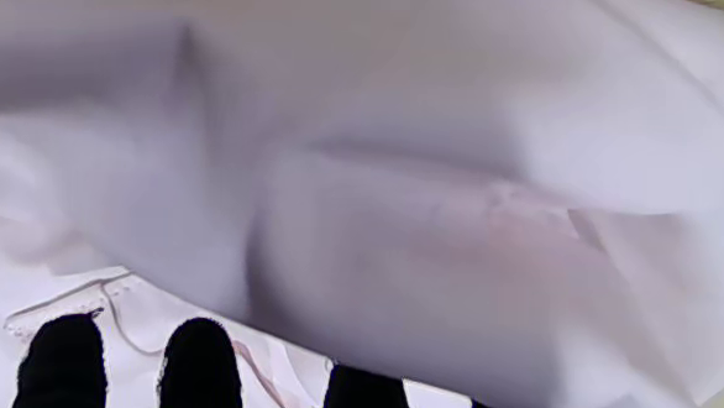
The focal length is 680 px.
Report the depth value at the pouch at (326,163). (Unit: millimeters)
110 mm
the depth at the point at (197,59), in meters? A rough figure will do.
0.11 m
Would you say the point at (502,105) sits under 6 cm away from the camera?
No
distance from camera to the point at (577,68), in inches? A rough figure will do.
4 in
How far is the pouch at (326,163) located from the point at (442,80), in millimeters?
22 mm
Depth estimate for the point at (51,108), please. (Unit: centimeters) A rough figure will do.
11 cm
